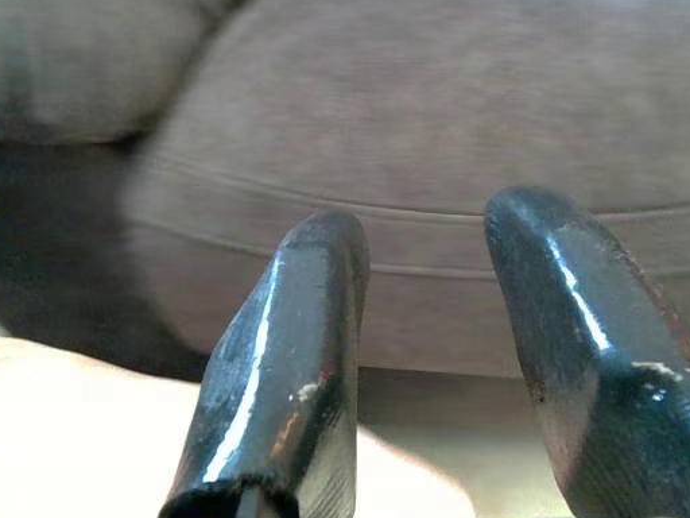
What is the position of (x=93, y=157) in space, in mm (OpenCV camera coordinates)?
(-157, -64, 343)

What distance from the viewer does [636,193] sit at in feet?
0.948

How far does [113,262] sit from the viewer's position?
39.3 cm

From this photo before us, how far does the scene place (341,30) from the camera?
35.5cm

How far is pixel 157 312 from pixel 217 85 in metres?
0.170

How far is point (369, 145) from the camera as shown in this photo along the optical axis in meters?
0.312

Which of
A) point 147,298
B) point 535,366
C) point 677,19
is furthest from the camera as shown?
point 147,298

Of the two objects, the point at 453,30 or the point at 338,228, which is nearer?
the point at 338,228

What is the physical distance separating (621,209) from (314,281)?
0.277 m

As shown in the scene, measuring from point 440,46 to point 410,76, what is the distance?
0.030 meters

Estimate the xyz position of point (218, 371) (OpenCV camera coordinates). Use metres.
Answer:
(-0.014, 0.013, 0.063)

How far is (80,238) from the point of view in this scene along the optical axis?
38.5 centimetres

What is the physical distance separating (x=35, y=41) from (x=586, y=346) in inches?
11.86

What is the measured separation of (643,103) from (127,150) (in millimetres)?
310

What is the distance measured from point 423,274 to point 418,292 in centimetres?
1.4

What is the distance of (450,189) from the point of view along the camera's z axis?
1.000ft

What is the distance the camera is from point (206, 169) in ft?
1.076

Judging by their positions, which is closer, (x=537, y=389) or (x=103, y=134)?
(x=537, y=389)

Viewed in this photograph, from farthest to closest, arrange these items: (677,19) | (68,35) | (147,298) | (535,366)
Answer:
(147,298) → (677,19) → (68,35) → (535,366)

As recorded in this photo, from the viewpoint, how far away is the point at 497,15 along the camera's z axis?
33.7cm

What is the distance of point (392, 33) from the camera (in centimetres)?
34.3

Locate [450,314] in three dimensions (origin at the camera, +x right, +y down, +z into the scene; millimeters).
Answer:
(68, 35, 343)

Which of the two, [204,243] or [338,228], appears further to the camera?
[204,243]
